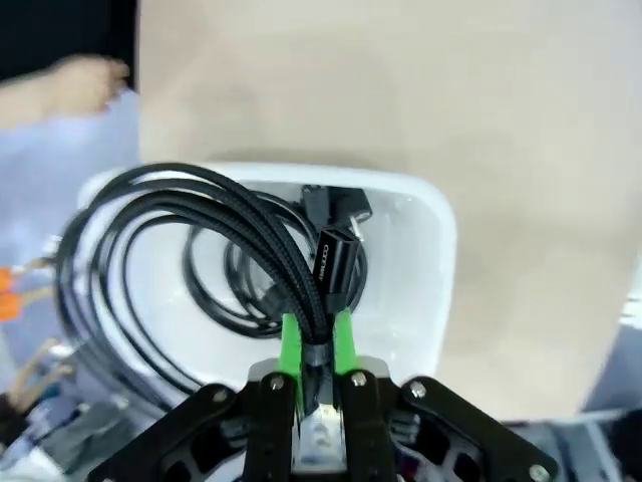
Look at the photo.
true distance pixel (x=496, y=278) to pixel (x=350, y=54)	26.9 cm.
depth at pixel (x=350, y=54)	31.1 cm.
pixel (x=407, y=108) distance from viewpoint	31.8 cm.
distance pixel (x=516, y=168) to pixel (x=407, y=108)	12.0 cm.
pixel (x=554, y=93) ↔ pixel (x=461, y=297) distance	23.3 cm.
pixel (x=496, y=278) distance from lens	35.1 cm.
